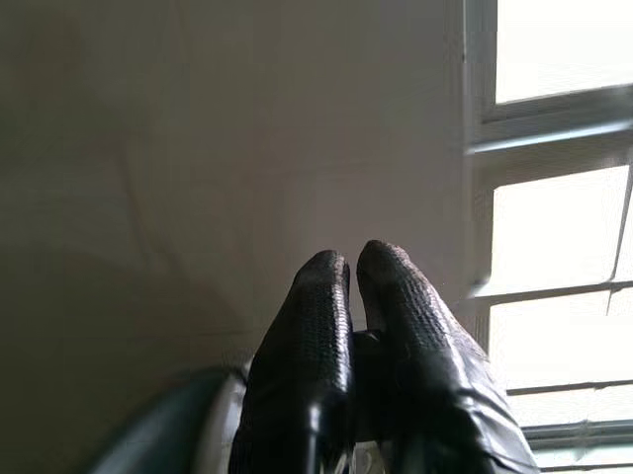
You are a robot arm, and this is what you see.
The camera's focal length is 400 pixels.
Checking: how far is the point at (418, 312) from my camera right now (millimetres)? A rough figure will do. 66
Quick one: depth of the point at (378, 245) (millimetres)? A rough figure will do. 96
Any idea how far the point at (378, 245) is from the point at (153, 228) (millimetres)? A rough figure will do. 393
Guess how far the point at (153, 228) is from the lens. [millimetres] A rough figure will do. 438
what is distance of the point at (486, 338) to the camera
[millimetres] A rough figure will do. 632
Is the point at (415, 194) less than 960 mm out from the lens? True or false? true
